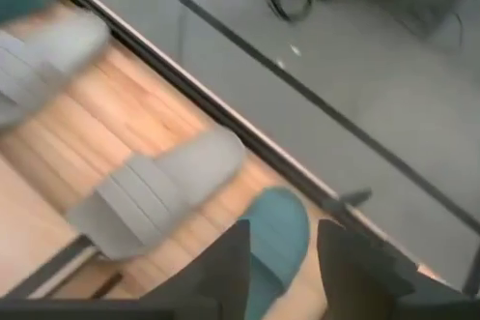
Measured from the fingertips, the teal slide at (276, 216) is 12.0 inches away.
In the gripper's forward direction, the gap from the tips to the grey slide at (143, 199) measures 9.6 inches.
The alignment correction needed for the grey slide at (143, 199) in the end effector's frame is 5.9 inches left and 4.0 inches down.
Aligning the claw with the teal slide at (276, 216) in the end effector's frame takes 0.5 inches right and 5.5 inches down.
